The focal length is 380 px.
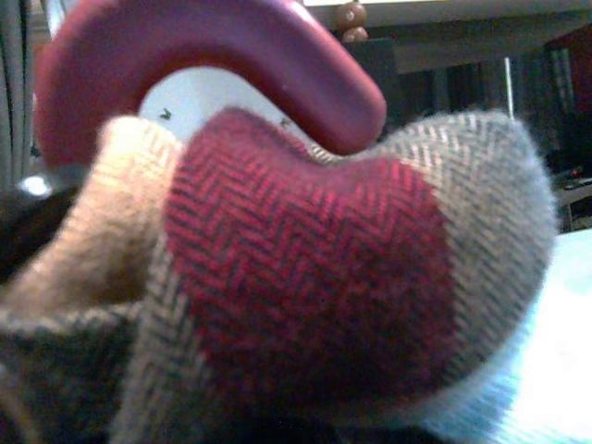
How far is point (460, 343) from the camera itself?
6.2 cm

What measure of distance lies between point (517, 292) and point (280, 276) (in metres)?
0.05

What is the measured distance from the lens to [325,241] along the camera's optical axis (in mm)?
55

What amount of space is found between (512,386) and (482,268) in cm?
2.5

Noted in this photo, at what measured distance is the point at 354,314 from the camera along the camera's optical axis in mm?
57

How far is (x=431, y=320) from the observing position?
6.2 centimetres

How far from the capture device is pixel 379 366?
62mm

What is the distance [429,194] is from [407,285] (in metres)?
0.02

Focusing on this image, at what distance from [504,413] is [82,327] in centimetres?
7.8

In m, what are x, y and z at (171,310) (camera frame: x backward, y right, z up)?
(-0.052, -0.018, -0.012)

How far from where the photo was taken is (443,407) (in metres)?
0.07

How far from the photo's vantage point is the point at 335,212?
5.5 cm

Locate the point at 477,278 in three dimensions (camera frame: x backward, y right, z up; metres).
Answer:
(-0.067, 0.033, -0.010)

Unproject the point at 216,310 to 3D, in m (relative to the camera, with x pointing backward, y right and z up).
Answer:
(-0.053, -0.012, -0.013)

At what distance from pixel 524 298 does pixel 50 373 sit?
0.08 m

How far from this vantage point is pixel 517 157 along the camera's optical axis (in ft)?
0.21

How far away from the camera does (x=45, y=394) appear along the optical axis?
5.7cm
